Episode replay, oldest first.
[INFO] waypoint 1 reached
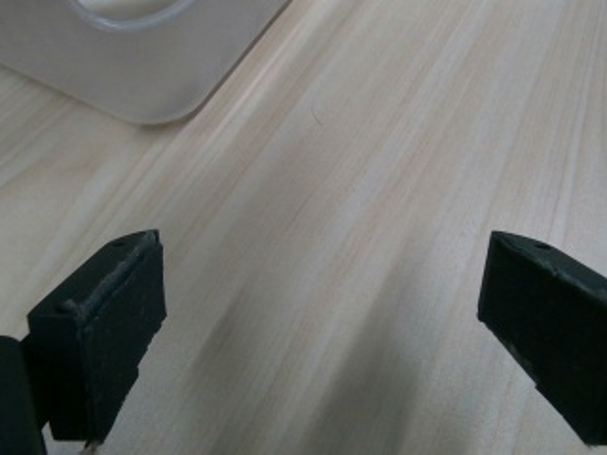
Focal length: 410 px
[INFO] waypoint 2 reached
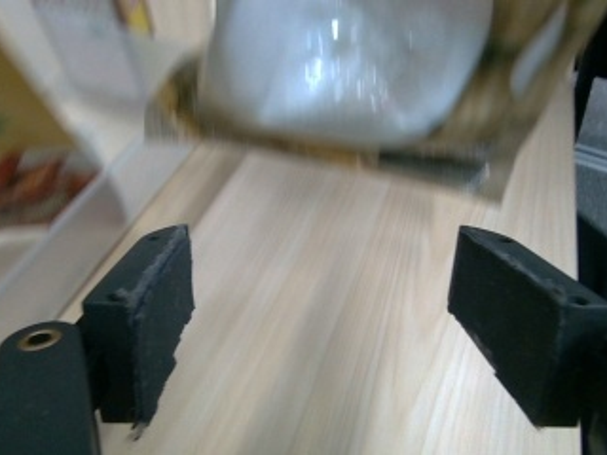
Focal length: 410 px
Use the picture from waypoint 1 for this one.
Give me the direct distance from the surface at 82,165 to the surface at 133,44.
roughly 57mm
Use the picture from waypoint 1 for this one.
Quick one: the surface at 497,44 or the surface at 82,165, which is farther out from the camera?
The surface at 497,44 sits farther back.
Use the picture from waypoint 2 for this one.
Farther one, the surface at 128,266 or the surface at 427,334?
The farther one is the surface at 427,334.
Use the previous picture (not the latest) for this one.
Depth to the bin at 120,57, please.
Maybe 117mm.
